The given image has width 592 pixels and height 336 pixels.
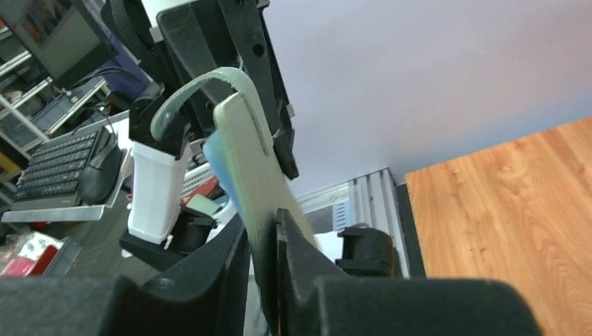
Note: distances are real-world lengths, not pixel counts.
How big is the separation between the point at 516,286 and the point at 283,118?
0.442 metres

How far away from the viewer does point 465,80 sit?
64.3cm

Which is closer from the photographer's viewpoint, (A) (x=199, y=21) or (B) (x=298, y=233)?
(B) (x=298, y=233)

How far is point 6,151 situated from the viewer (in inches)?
140.03

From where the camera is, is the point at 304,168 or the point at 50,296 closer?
the point at 50,296

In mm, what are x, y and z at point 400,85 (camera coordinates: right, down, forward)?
(188, -150, 660)

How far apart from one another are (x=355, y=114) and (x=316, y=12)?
20.4 centimetres

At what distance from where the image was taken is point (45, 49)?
2.013ft

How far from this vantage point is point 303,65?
0.651 metres

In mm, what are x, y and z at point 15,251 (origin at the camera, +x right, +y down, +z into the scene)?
(-2411, 719, 2950)

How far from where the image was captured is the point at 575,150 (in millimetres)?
593

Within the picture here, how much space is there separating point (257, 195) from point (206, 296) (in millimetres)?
61

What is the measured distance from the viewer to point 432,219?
24.69 inches

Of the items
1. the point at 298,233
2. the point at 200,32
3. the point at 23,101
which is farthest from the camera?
the point at 23,101

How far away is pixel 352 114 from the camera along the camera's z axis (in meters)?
0.706

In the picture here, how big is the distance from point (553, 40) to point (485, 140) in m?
0.197

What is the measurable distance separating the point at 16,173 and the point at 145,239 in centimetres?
446.1

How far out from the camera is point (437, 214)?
2.072 feet

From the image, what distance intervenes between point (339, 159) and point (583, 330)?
0.470 m

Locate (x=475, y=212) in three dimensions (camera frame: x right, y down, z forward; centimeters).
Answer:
(29.2, 7.2, 59.7)

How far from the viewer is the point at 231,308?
84 millimetres

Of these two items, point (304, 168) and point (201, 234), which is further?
point (304, 168)

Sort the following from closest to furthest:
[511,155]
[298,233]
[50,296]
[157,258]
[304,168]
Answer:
[50,296]
[298,233]
[157,258]
[511,155]
[304,168]
